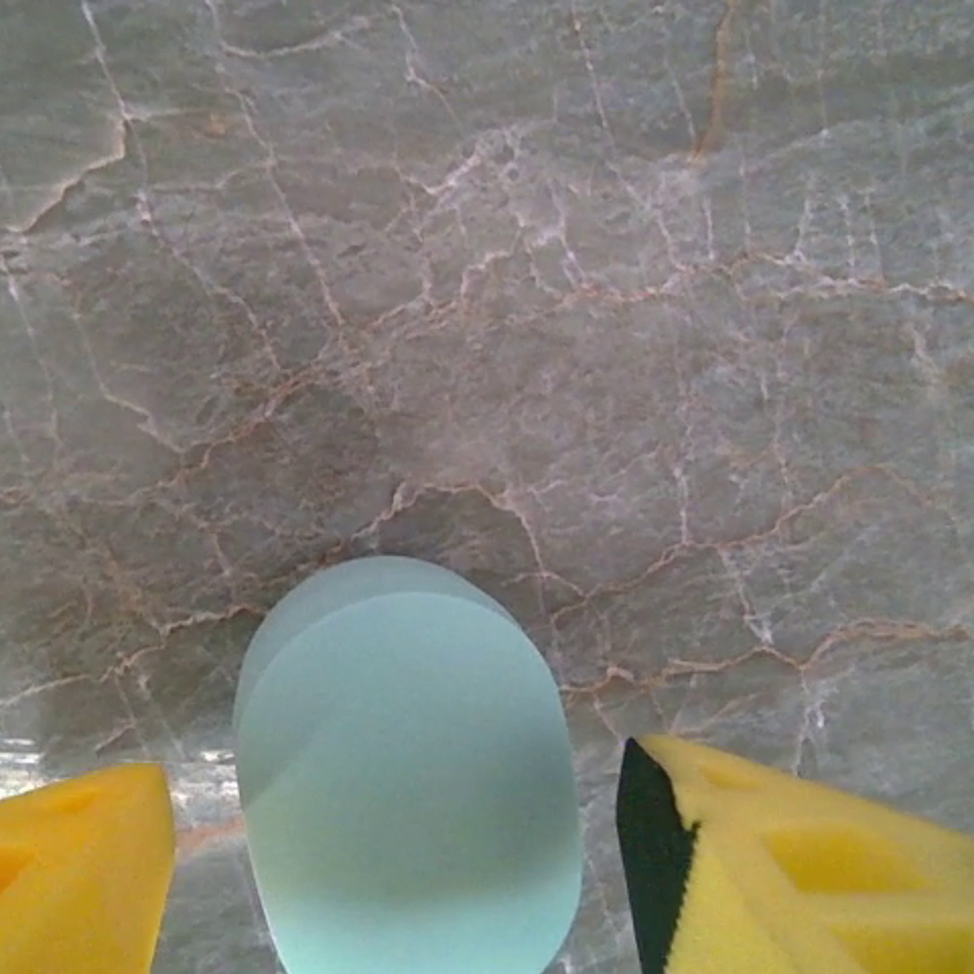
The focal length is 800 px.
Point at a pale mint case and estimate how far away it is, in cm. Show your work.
Position in the image: (406, 782)
Edges: (240, 786), (571, 753)
Size in the image = sqrt((571 - 240)^2 + (786 - 753)^2) = 333 px
True size ≈ 4.0 cm
Distance = focal length * true size / size in the image = 800 * 4.0 / 333 = 9.6 cm
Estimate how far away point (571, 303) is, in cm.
11.1
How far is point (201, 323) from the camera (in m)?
0.104
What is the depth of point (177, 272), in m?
0.102
